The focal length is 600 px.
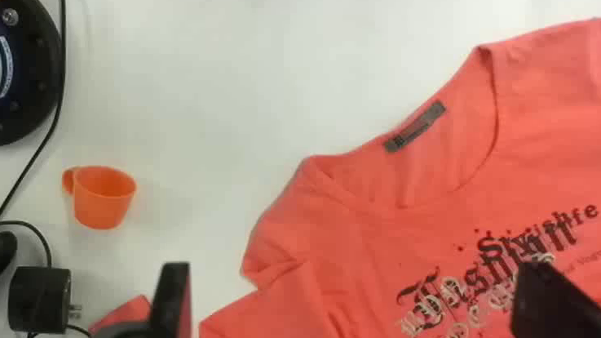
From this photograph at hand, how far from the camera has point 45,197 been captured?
559 mm

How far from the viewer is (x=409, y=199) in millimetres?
591

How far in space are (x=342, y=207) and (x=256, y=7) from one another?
0.665 ft

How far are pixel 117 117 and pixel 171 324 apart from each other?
45.9cm

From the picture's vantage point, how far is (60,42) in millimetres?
523

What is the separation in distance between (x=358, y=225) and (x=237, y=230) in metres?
0.118

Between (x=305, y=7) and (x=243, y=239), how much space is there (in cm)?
22.6

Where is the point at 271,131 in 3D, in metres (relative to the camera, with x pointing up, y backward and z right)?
(0.035, -0.568, -0.029)

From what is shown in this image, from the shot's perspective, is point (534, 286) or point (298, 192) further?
point (298, 192)

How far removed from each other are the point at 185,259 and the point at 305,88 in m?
0.205

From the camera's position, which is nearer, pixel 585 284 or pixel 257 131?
pixel 257 131

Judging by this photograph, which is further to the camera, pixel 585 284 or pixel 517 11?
pixel 585 284

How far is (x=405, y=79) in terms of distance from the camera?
0.570 m

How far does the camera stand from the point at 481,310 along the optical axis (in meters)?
0.627

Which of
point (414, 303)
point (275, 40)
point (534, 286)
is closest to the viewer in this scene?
point (534, 286)

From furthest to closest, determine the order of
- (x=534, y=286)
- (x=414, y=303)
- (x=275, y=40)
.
(x=414, y=303)
(x=275, y=40)
(x=534, y=286)

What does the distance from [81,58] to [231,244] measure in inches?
8.91

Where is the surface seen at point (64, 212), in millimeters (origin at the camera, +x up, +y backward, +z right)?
(-43, -565, -232)

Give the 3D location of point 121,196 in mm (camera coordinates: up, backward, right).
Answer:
(-24, -520, -160)

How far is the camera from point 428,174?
0.589 metres

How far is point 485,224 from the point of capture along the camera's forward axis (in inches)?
23.91

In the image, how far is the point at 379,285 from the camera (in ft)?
1.985

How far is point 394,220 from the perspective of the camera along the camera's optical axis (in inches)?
23.37
